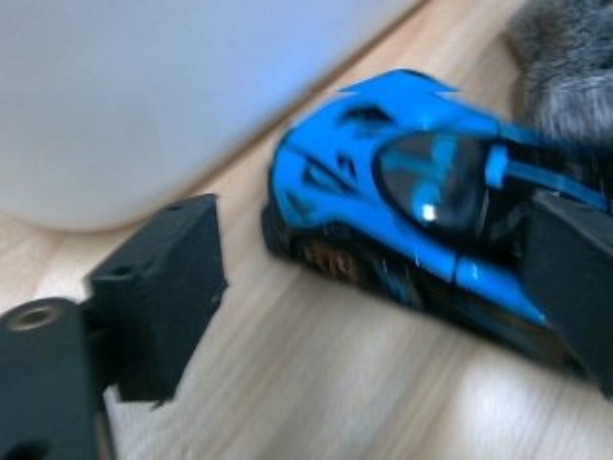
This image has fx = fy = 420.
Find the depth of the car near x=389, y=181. 11.3 cm.
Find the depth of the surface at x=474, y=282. 9.8 cm.
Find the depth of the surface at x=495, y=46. 18.1 cm.
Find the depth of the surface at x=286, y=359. 11.3 cm.
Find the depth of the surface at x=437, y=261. 10.3 cm.
